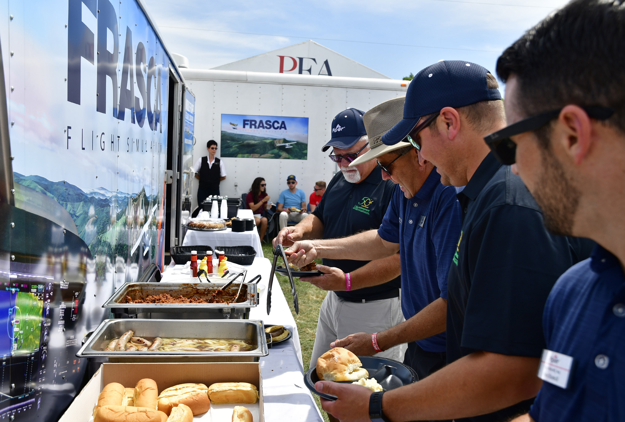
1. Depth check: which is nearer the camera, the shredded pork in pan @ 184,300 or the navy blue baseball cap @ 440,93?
The navy blue baseball cap, by the look of it.
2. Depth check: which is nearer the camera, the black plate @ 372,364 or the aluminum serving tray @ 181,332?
The black plate, by the look of it.
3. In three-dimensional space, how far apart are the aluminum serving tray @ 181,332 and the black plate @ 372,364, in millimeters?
It's about 591 millimeters.
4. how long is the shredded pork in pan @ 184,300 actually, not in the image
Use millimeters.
Estimated 395 millimeters.
